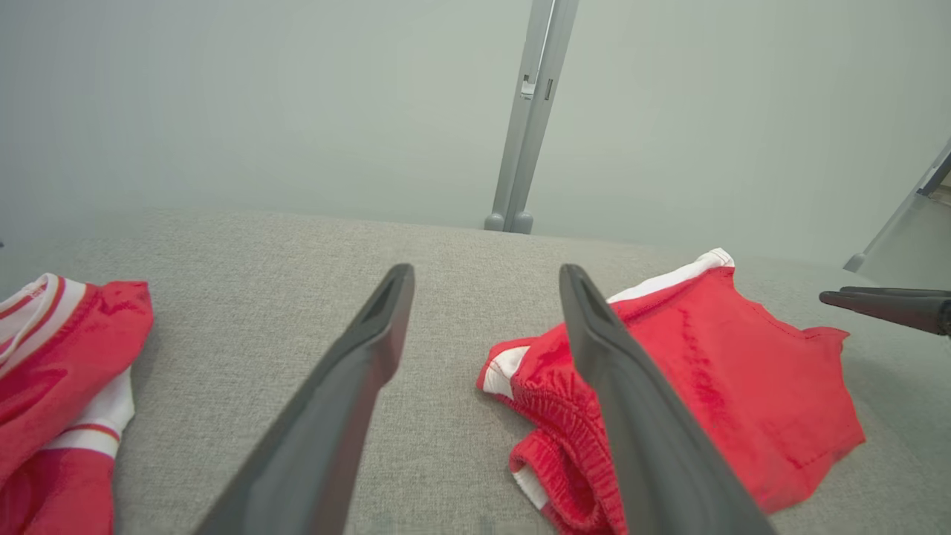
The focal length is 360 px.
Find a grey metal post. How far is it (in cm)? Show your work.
Location: (521, 110)
Edge pixels: (511, 110), (548, 118)
Apparent size = √((548 - 511)² + (118 - 110)²) = 38 px
Actual size ≈ 7.0 cm
Distance = focal length · actual size / apparent size = 360 · 7.0 / 38 = 66.3 cm
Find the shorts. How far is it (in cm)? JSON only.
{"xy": [743, 387], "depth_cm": 23.5}
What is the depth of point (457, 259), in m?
0.35
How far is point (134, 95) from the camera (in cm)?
54.7
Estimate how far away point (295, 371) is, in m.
0.22
